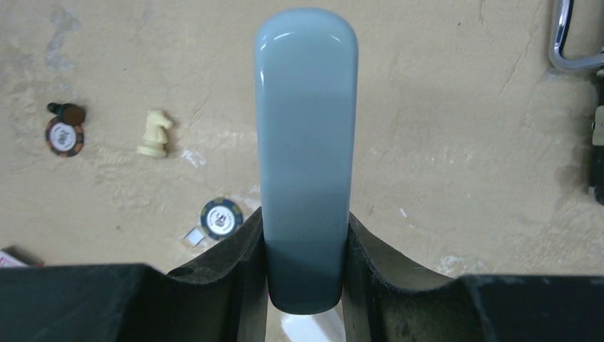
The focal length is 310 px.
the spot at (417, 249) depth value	0.26 m
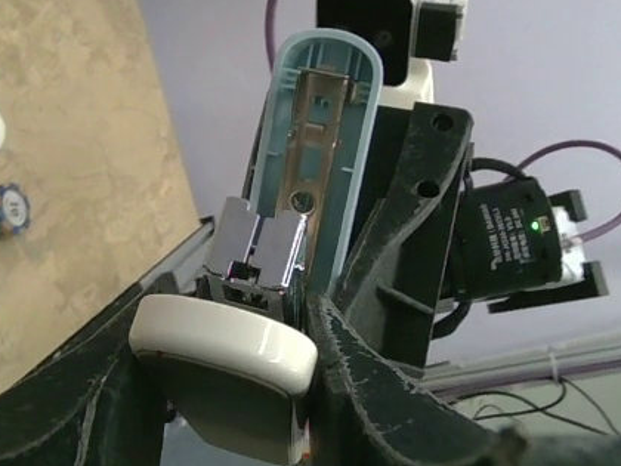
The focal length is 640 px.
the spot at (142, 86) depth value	0.78 m
